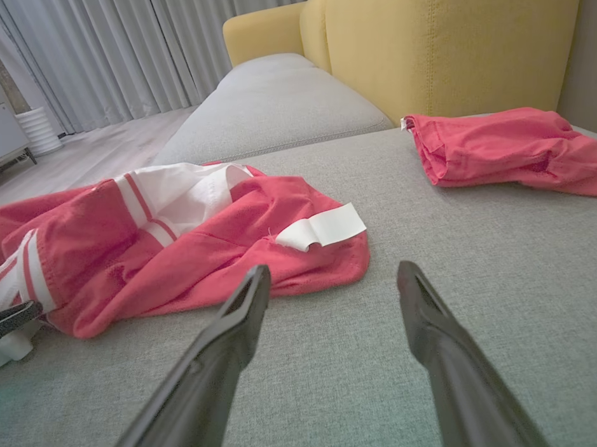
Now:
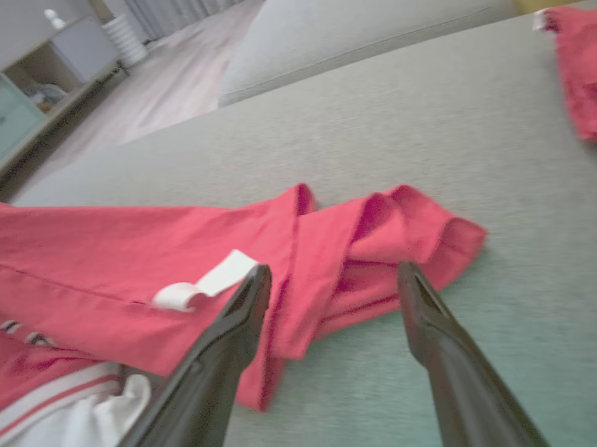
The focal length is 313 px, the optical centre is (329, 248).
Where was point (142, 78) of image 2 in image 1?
[52, 166]
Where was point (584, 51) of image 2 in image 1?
[428, 136]
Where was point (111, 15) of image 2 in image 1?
[27, 107]
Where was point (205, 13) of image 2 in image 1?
[130, 116]
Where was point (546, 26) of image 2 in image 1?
[407, 126]
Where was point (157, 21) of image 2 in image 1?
[77, 118]
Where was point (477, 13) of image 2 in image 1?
[367, 128]
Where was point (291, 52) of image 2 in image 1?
[222, 143]
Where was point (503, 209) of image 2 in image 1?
[391, 225]
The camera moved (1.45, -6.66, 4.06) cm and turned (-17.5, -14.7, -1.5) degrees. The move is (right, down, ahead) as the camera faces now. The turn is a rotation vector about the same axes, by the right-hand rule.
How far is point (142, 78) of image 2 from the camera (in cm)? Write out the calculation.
In image 1: (52, 166)
Lens distortion: too large to triangulate
Depth by eye ≈ 238.6 cm
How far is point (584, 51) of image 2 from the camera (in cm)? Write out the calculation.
In image 1: (428, 136)
Lens distortion: too large to triangulate
Depth by eye ≈ 17.7 cm
